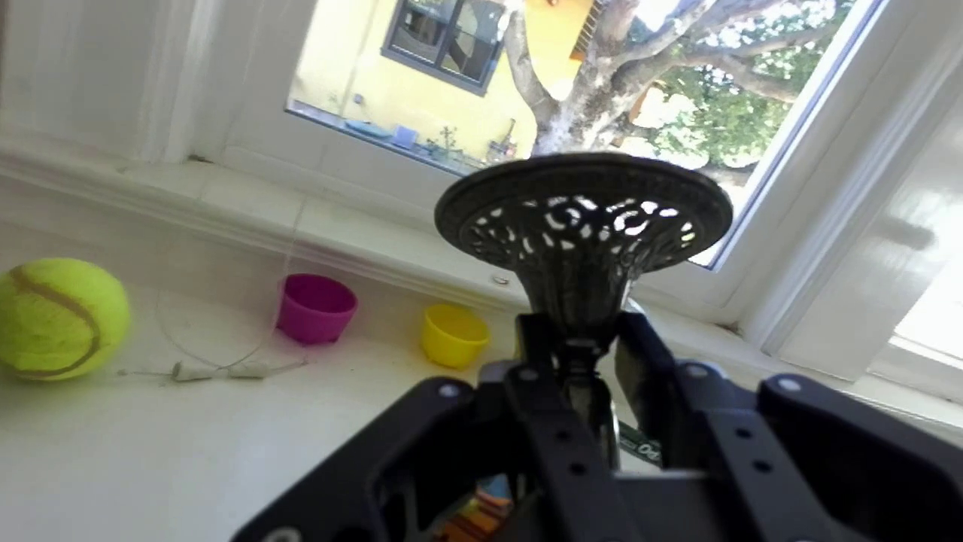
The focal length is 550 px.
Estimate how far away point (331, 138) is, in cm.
49.9
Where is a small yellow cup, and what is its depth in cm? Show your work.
Position in the image: (451, 342)
Edge pixels: (421, 330), (489, 343)
Size in the image = √((489 - 421)² + (343 - 330)²) = 69 px
Actual size ≈ 5.8 cm
Depth = focal length × actual size / size in the image = 550 × 5.8 / 69 = 46.2 cm
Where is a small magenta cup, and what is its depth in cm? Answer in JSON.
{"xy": [313, 320], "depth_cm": 40.1}
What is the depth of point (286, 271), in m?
0.455
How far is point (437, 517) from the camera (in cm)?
11.3
